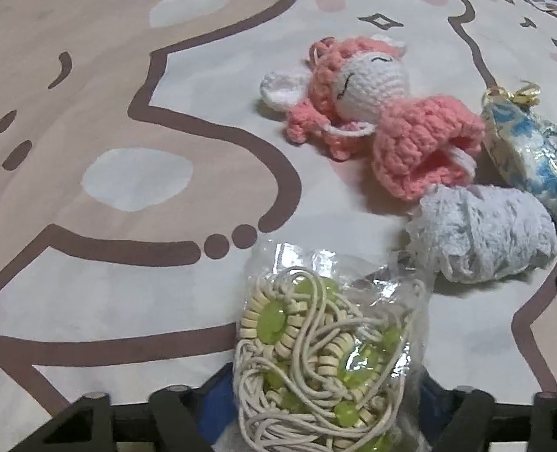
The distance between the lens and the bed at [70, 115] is 21 centimetres.
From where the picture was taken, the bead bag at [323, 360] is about 12 centimetres away.
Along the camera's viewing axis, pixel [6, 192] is 18 centimetres out.
